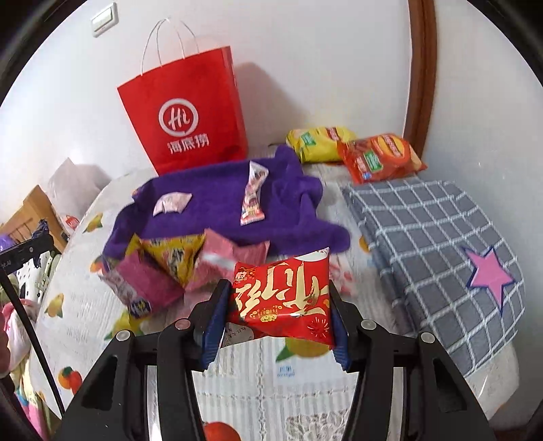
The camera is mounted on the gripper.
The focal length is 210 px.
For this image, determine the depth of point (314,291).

Approx. 0.091 m.

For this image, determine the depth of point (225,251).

Approx. 0.216 m.

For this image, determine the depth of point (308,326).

Approx. 0.081 m.

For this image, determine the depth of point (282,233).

Approx. 0.254 m.

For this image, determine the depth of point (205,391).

Approx. 0.158 m.

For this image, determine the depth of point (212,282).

Approx. 0.222 m.

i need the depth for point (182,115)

Approx. 0.330 m.

